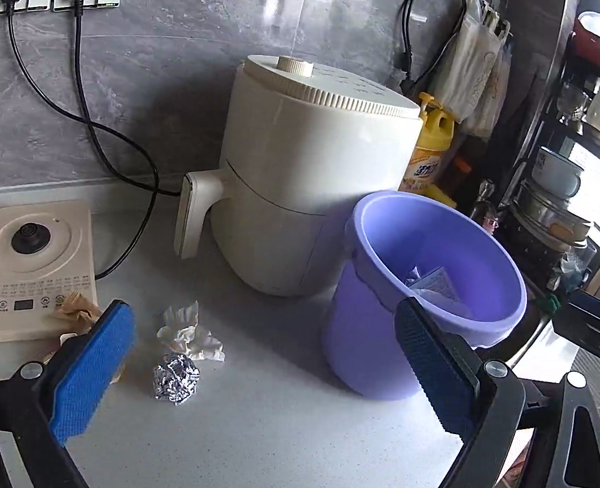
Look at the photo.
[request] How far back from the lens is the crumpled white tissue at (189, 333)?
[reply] 315 millimeters
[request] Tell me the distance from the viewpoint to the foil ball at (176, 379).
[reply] 260 millimeters
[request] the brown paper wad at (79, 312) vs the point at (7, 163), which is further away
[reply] the point at (7, 163)
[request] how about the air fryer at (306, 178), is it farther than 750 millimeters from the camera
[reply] no
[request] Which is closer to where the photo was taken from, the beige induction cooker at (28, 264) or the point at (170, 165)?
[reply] the beige induction cooker at (28, 264)
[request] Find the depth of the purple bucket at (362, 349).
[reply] 291 millimeters
